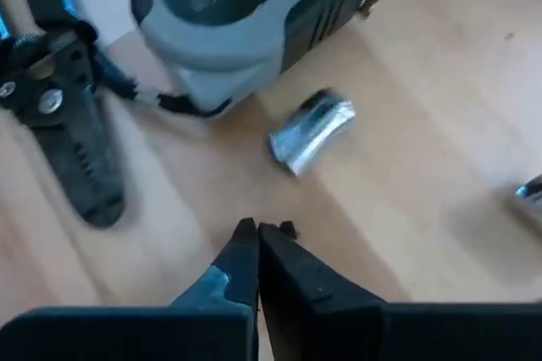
(1) Determine the axial distance between the fingertips and the flat-lying black-handled pliers near x=60, y=119. In metres, please. No need to be exact.
Solution: Roughly 0.02 m
(2) How much should the claw move across and up or down to aim at the flat-lying black-handled pliers near x=60, y=119? In metres, please. No need to be exact.
Solution: Left 0.07 m / up 0.04 m
